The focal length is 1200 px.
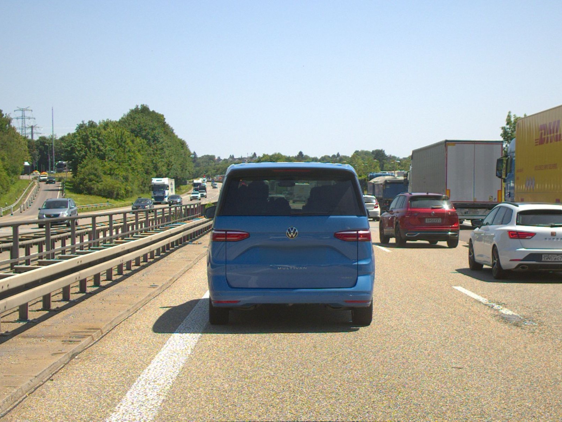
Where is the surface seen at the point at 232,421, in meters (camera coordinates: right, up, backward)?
(-0.32, -1.39, -8.02)

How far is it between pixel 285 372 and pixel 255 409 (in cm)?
161

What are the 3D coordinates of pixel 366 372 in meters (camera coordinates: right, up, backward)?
(0.72, -1.35, -10.15)

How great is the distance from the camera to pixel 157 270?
878 inches

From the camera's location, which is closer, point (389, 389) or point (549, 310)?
point (389, 389)

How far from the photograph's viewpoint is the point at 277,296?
41.6 feet

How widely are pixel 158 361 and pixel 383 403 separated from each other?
2.86 metres

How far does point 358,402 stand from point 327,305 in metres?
3.90

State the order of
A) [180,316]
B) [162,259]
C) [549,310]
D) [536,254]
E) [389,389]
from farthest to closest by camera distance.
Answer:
[162,259]
[536,254]
[549,310]
[180,316]
[389,389]

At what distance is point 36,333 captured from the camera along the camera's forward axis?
12244 millimetres

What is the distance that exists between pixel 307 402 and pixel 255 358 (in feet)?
8.08

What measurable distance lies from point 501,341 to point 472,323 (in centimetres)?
167

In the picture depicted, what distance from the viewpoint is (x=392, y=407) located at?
8.52 meters

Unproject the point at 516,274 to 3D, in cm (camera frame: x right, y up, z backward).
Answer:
(426, -113, -2170)

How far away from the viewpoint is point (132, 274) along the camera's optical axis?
21102 mm

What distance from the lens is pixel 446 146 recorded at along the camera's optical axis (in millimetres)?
55959

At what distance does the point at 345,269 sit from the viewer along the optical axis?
42.0 ft

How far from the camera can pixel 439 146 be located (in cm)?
6000

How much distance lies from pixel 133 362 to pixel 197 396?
6.13 feet

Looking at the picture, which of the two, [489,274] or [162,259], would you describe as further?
[162,259]

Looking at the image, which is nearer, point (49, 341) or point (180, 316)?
point (49, 341)

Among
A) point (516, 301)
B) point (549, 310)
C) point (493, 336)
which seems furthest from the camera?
point (516, 301)

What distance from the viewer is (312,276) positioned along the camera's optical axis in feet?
42.0
